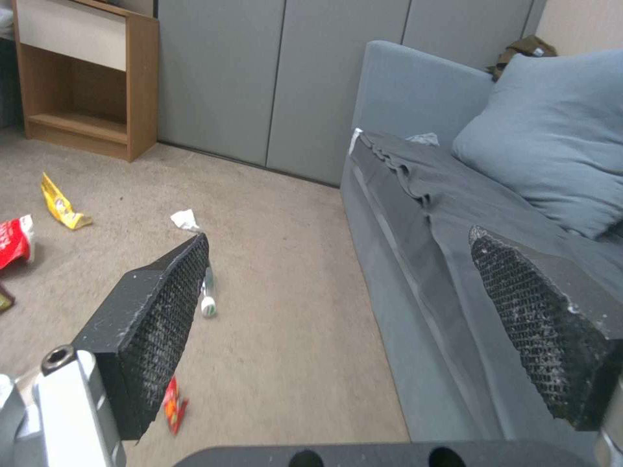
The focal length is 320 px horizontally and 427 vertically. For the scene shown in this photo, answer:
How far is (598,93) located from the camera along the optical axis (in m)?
0.811

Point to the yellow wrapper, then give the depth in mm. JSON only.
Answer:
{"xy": [60, 205], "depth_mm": 767}

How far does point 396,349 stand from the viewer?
66.9 centimetres

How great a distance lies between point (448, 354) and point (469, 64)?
1.236 metres

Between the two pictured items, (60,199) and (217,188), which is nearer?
(60,199)

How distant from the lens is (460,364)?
444mm

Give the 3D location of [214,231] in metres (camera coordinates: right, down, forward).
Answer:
(-0.285, -0.013, 0.924)

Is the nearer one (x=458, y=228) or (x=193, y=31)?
(x=458, y=228)

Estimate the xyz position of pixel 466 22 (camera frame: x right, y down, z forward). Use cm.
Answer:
(65.8, -68.6, 131.8)

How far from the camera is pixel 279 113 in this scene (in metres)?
1.359

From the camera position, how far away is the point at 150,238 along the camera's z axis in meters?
0.791

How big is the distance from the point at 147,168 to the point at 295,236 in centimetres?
59.1

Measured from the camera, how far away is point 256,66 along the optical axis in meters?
1.289

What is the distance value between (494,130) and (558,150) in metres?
0.234

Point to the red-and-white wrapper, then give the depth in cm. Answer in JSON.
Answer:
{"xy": [15, 242], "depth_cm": 61.8}

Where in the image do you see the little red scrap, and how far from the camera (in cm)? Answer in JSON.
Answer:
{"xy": [172, 405], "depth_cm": 48.6}

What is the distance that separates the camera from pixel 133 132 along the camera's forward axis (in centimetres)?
115.1

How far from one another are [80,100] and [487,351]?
1.590 meters

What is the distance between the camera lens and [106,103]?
4.291 ft

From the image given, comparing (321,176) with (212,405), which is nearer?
(212,405)

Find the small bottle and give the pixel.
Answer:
[207,294]
